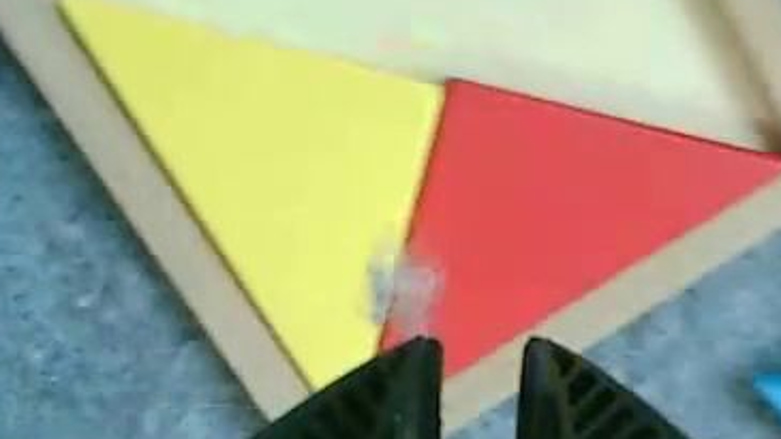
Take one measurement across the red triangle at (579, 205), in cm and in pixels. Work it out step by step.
True size ≈ 3.9 cm
Opposite edges: (510, 93), (619, 270)
Apparent size = √((619 − 510)² + (270 − 93)²) = 208 px
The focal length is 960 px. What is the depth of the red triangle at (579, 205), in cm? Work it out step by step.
Distance = focal length × true size ÷ apparent size = 960 × 3.9 ÷ 208 = 18.0 cm
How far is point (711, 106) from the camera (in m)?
0.185
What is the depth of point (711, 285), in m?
0.194
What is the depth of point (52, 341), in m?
0.180
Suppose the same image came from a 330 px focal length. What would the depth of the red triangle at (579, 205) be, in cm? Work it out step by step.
Distance = focal length × true size ÷ apparent size = 330 × 3.9 ÷ 208 = 6.2 cm
